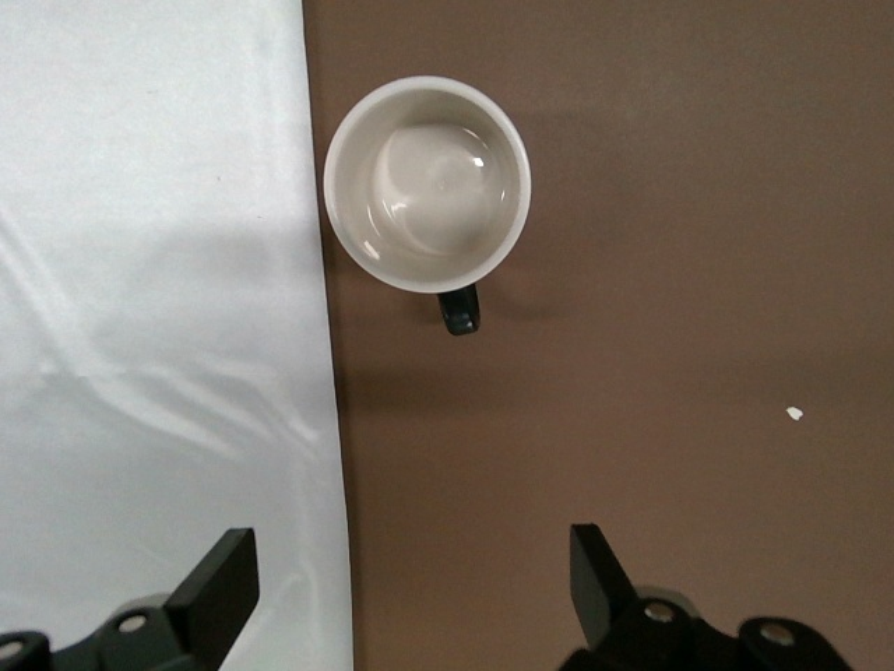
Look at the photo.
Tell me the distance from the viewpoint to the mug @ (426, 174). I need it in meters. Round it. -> around 0.32 meters
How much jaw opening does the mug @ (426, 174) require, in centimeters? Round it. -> around 10 centimeters
